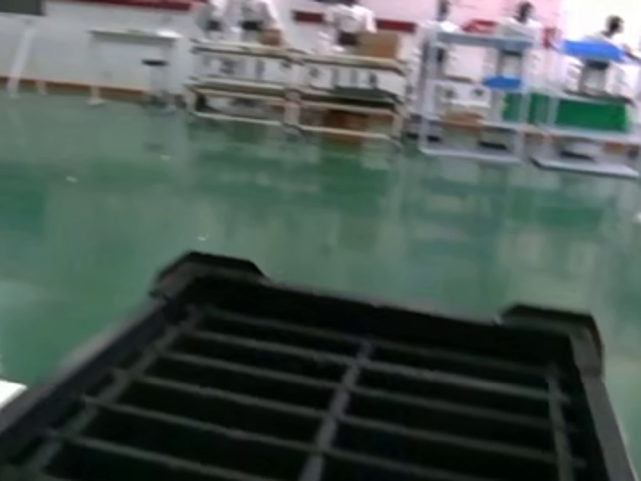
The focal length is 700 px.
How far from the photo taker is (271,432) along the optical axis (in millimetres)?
439

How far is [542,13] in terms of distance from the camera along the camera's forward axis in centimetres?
592.4

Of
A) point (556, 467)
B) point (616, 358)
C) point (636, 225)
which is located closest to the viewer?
point (556, 467)

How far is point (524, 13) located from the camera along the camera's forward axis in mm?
5903

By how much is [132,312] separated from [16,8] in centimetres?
660.6

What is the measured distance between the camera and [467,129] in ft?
19.184

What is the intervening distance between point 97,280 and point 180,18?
4.087m

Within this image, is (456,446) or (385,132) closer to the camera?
(456,446)

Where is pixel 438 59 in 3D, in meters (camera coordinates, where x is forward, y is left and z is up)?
(5.730, -0.972, 1.484)

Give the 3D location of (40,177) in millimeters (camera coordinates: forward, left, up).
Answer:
(4192, 1684, 380)

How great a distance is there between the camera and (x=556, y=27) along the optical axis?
5.951 meters

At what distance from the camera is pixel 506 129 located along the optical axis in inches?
227.68

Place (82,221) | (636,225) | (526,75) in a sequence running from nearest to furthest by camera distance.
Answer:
(82,221) → (636,225) → (526,75)

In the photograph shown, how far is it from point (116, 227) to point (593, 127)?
3794 millimetres

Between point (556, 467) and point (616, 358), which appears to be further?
point (616, 358)

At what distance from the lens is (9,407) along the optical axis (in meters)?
0.378

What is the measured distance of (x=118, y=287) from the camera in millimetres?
2822

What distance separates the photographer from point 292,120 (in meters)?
6.032

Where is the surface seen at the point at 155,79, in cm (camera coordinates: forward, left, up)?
(638.6, 150.3, 147.3)

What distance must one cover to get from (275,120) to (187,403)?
587.0 cm

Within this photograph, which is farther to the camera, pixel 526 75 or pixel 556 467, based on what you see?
pixel 526 75

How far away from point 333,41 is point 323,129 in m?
0.736

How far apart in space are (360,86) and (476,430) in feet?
18.475
